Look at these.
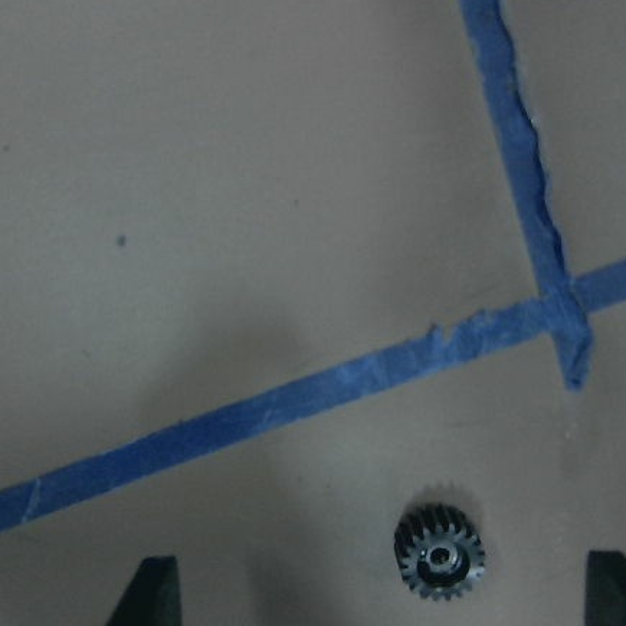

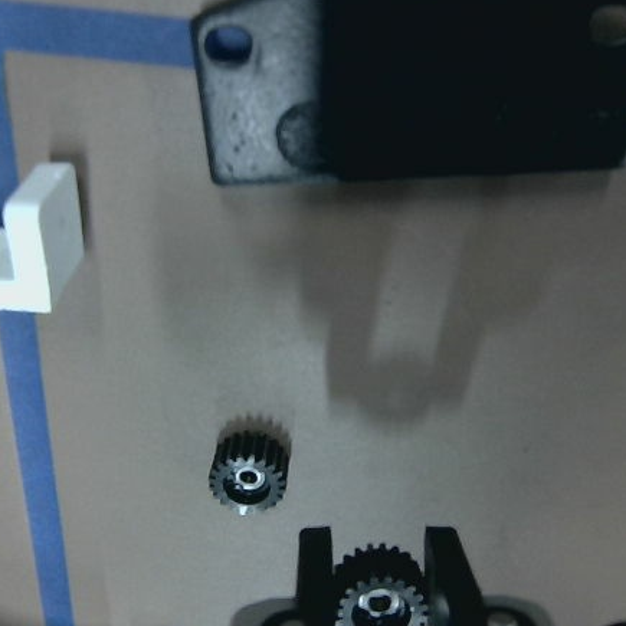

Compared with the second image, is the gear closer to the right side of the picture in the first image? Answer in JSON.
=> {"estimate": "yes"}
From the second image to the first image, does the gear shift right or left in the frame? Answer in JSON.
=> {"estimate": "right"}
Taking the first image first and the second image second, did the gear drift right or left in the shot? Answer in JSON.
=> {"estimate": "left"}
